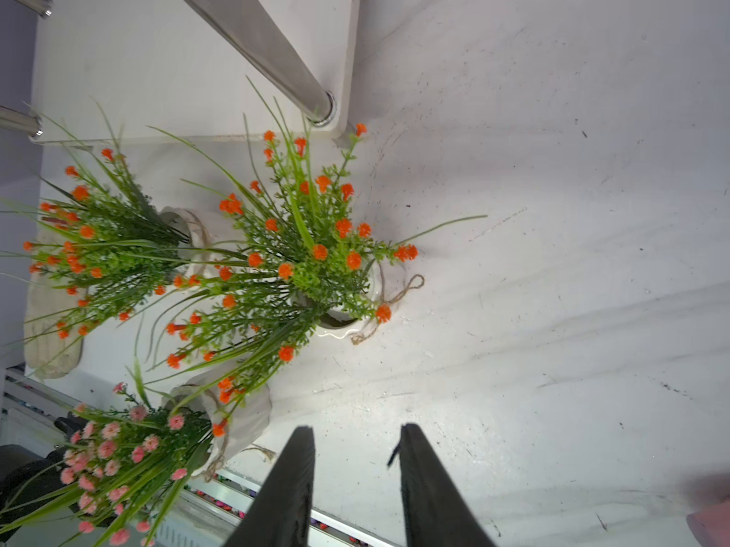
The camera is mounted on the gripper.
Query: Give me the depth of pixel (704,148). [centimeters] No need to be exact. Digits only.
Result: 24
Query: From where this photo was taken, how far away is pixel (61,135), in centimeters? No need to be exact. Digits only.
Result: 40
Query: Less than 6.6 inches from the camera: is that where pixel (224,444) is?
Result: No
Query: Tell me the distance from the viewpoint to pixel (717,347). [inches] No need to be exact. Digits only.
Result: 9
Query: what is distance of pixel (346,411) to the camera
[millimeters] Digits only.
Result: 333
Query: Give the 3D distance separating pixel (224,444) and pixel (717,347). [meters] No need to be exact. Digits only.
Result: 0.42
